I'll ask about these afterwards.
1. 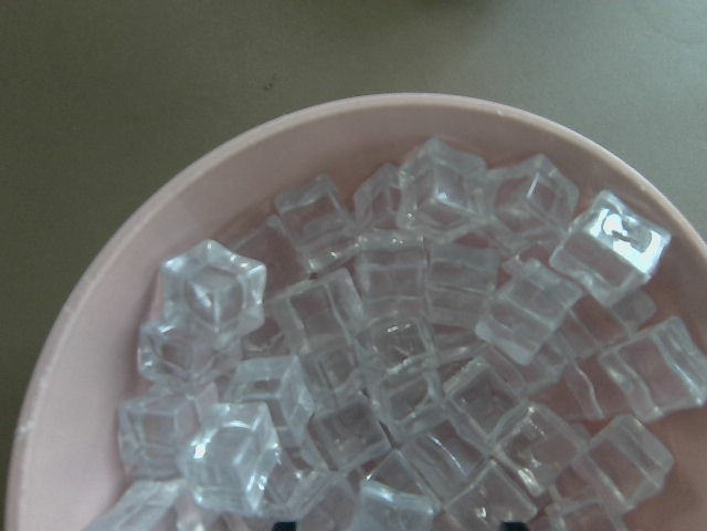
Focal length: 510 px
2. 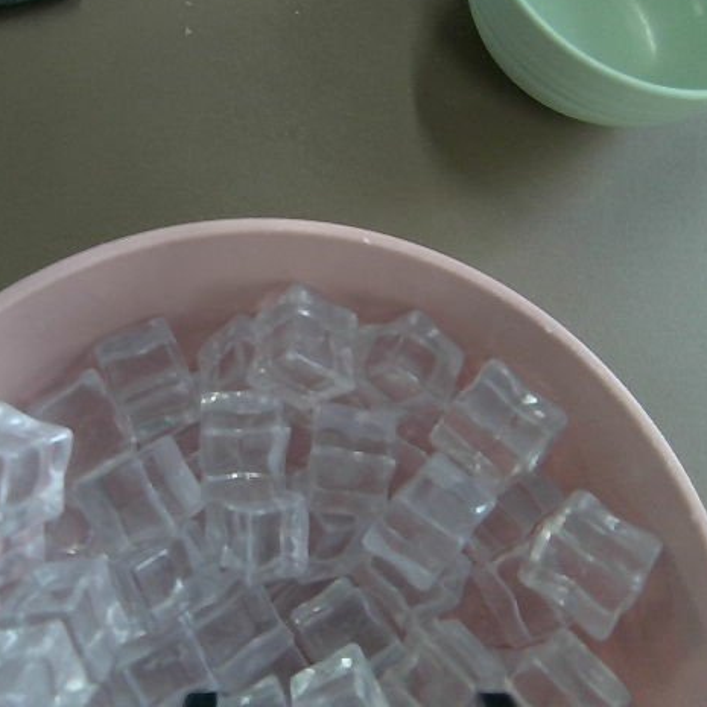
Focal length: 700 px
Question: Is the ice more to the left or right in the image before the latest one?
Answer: right

